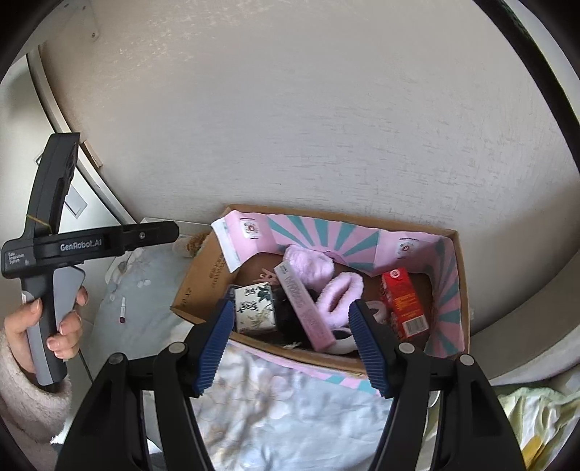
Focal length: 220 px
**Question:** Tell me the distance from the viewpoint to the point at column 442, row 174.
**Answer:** About 17.3 cm

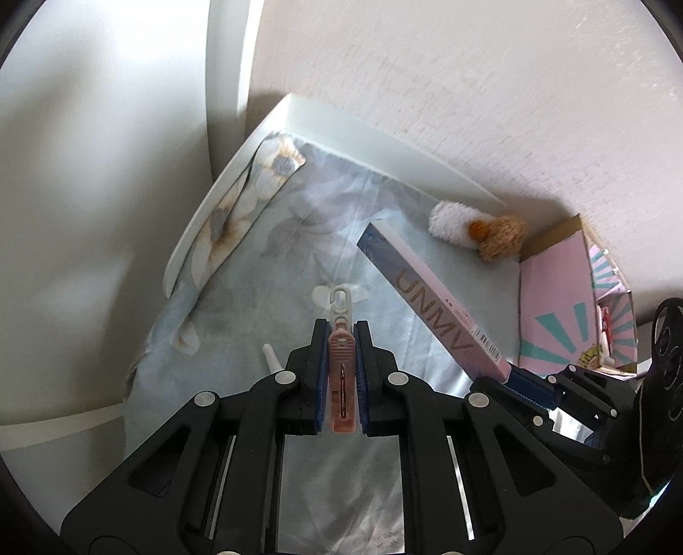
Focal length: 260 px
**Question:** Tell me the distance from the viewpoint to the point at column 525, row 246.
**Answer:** About 27.5 cm

